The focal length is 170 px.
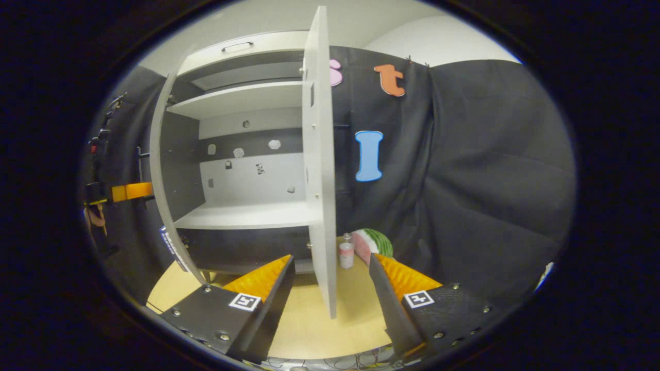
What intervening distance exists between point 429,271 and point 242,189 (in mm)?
1261

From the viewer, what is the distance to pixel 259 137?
58.5 cm

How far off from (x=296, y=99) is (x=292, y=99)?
0.51 inches

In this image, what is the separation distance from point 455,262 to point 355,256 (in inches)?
23.13

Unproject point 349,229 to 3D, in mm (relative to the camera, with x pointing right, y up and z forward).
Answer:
(106, -262, 925)

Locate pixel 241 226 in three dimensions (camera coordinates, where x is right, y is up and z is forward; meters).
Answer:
(-0.269, -0.125, 0.432)

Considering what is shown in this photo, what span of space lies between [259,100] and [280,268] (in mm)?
562

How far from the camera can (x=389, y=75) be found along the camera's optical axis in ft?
2.269

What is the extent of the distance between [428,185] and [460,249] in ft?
1.590

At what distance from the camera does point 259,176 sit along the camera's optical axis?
62.5 cm

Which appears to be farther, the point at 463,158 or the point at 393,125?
the point at 393,125

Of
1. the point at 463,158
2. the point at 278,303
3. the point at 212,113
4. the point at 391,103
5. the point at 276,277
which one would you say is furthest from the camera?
the point at 391,103

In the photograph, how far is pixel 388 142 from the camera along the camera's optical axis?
2.671 ft

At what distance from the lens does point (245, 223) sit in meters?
0.447

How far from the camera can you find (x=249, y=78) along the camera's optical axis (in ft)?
1.523

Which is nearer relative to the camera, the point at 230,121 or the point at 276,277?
the point at 276,277

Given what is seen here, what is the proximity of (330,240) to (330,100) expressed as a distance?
18.7cm

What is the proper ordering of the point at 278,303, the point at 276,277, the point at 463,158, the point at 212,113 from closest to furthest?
1. the point at 278,303
2. the point at 276,277
3. the point at 212,113
4. the point at 463,158

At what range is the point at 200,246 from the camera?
0.466 meters

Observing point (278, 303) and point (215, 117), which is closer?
point (278, 303)

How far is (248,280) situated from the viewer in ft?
0.298

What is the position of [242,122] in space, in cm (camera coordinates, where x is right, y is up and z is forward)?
(-35.8, 30.7, 54.6)

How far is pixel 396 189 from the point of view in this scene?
0.889 metres
